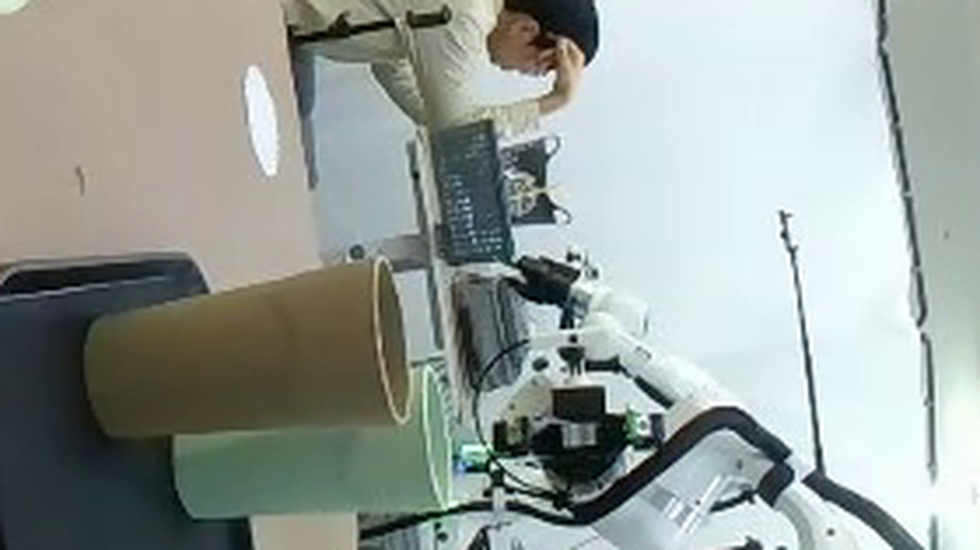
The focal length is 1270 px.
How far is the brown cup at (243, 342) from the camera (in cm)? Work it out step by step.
Actual size ≈ 6.9 cm
Opposite edges: (238, 288), (252, 427)
Apparent size = sqrt((252 - 238)^2 + (427 - 288)^2) = 140 px
Distance = focal length * actual size / apparent size = 1270 * 6.9 / 140 = 62.6 cm
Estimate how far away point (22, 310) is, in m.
0.581
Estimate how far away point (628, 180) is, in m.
3.607
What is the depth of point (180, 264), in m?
0.788
